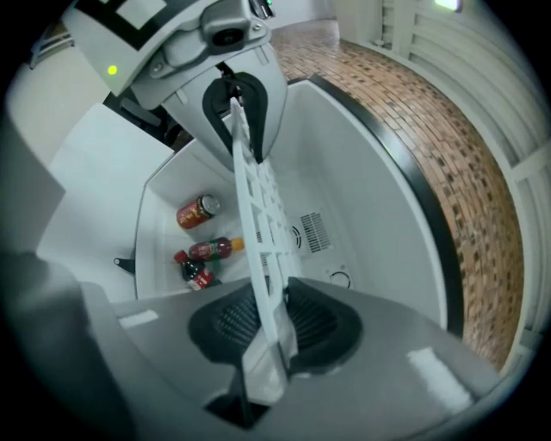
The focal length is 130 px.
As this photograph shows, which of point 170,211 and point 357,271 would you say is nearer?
point 357,271

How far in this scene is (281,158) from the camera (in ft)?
0.929

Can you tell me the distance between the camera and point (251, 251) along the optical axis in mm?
90

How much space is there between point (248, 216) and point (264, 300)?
0.198 ft

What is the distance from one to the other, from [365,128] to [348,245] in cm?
21.6

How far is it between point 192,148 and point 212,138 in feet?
0.553

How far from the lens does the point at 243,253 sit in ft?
1.088

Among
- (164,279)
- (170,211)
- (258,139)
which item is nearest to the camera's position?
(258,139)

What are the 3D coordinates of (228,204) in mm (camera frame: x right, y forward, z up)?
(-141, 367, 35)

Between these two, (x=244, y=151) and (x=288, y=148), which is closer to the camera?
(x=244, y=151)

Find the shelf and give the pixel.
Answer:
(259, 242)

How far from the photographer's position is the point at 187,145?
20.0cm

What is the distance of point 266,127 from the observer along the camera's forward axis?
107mm

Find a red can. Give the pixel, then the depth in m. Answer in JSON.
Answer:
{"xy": [196, 211], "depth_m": 0.279}

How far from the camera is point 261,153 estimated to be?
0.129 metres

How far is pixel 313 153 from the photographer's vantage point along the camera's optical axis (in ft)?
0.835

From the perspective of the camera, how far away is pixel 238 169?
0.108 meters

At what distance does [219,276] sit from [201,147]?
32.3 centimetres

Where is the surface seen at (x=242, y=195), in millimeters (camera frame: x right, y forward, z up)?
(-28, 101, 16)
